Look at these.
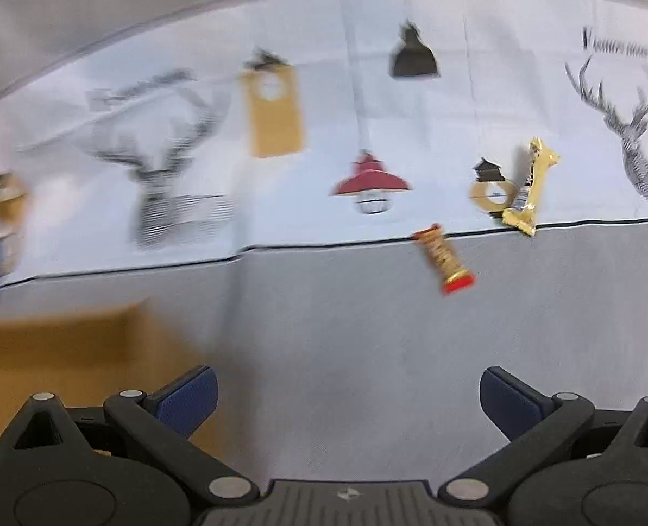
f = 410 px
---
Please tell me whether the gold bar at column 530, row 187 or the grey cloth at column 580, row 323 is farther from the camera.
gold bar
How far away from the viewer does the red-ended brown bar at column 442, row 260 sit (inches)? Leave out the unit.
14.2
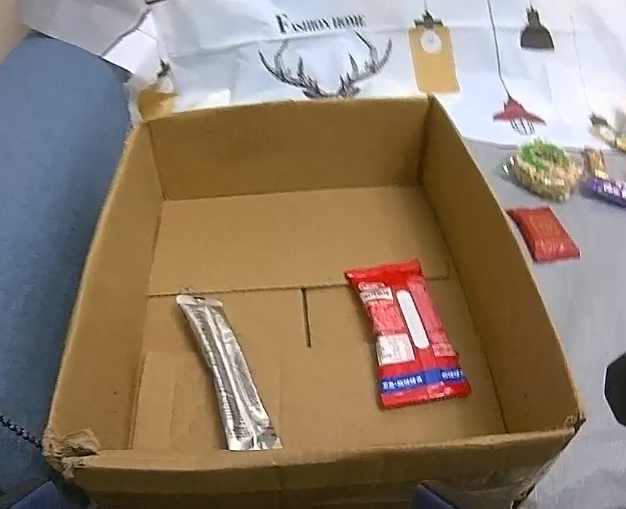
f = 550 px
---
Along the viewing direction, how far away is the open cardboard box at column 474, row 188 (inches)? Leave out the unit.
16.2
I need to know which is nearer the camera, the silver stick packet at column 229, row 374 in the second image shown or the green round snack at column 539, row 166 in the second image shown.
silver stick packet
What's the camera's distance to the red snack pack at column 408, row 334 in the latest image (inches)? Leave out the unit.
15.6
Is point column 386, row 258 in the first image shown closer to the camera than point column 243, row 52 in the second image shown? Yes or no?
Yes
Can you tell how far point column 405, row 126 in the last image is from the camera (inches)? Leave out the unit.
19.9
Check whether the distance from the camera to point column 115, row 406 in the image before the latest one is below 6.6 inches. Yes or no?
Yes
